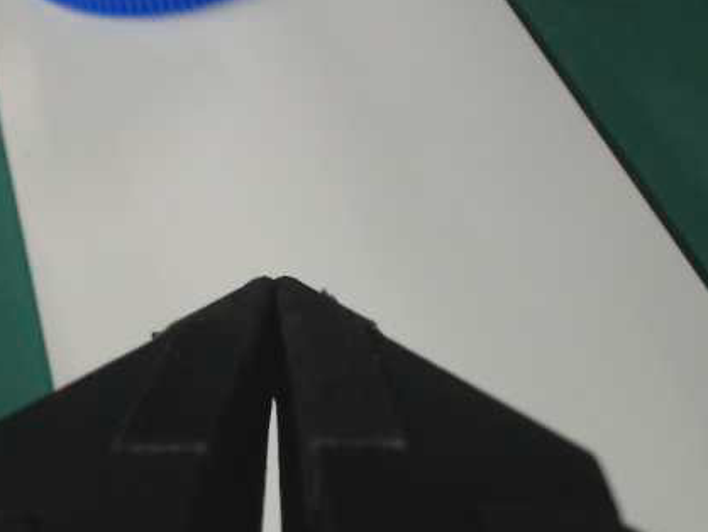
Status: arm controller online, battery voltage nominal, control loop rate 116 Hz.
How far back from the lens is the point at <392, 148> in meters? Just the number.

0.410

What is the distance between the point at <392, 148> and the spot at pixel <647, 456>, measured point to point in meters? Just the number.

0.148

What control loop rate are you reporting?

My control loop rate is 116 Hz.

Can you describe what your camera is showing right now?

My black gripper fingers are over a plain white sheet-like surface lying on a dark green background, with part of a ridged blue object at the top edge.

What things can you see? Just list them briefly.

White sheet, ridged blue object, green surface, black gripper fingers

